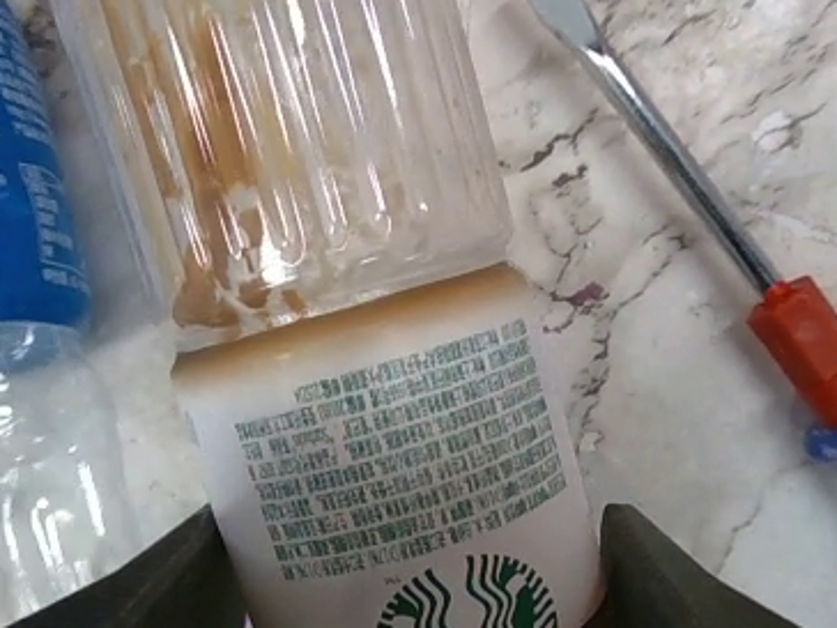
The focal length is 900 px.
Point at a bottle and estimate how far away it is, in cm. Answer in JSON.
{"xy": [254, 1], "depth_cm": 10.5}
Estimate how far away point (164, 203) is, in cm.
10.7
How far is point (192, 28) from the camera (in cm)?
10.4
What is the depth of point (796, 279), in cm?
16.0
